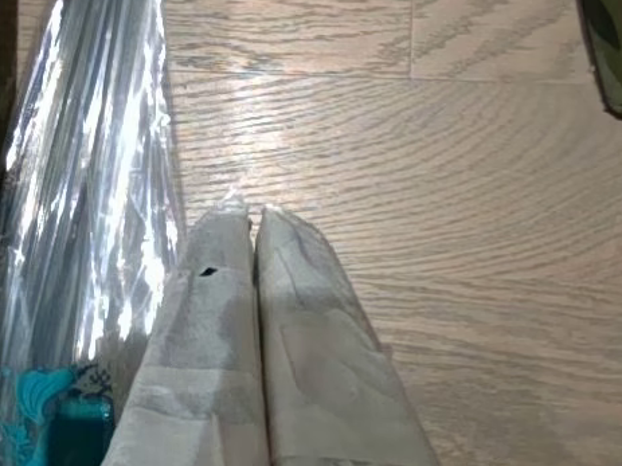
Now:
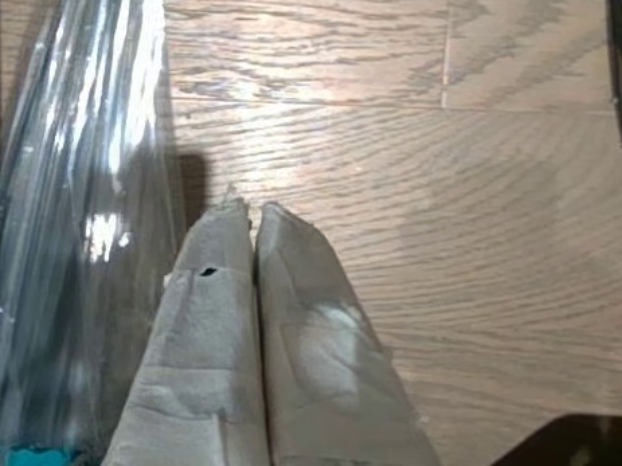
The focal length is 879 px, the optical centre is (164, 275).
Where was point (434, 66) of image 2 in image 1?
[402, 42]
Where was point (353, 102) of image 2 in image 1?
[332, 73]
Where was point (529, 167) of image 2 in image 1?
[491, 130]
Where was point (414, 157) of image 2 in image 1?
[388, 123]
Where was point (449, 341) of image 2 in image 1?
[428, 292]
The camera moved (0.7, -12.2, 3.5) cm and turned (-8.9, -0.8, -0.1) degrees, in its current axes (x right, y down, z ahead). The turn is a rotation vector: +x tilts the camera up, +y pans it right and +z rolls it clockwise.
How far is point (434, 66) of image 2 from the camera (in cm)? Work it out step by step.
Match in image 1: (402, 42)
Lens distortion: small
With the camera's turn undone = (402, 42) rotated by (8.9, 0.8, 0.1) degrees = (430, -113)
Disparity in y = -113 - 66 = -179 px
Pixels from centre = -113 - 275 = -388 px
Depth = (focal length * move down - pixels from centre * move ahead) / disparity = (879 * (-12.2) - (-388) * 3.5) / (-179) = (-10723.8 - (-1358)) / (-179) = -9365.8 / (-179) = 52.3 cm
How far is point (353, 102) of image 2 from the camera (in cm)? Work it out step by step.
Match in image 1: (332, 73)
Lens distortion: small
With the camera's turn undone = (332, 73) rotated by (8.9, 0.8, 0.1) degrees = (354, -78)
Disparity in y = -78 - 102 = -180 px
Pixels from centre = -78 - 275 = -353 px
Depth = (focal length * move down - pixels from centre * move ahead) / disparity = (879 * (-12.2) - (-353) * 3.5) / (-180) = (-10723.8 - (-1235.5)) / (-180) = -9488.3 / (-180) = 52.7 cm
